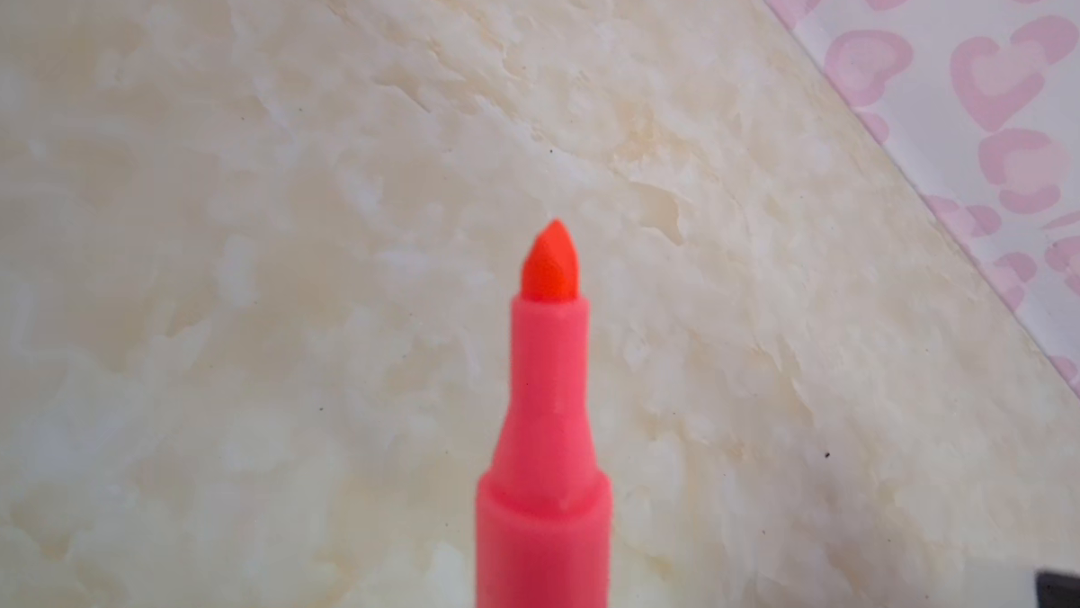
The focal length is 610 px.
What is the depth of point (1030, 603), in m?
0.188
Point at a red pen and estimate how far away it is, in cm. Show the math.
Location: (541, 487)
Edge pixels: (475, 532), (608, 533)
Size in the image = sqrt((608 - 475)^2 + (533 - 532)^2) = 133 px
True size ≈ 1.4 cm
Distance = focal length * true size / size in the image = 610 * 1.4 / 133 = 6.4 cm
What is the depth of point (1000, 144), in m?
0.467
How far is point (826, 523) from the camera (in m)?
0.334
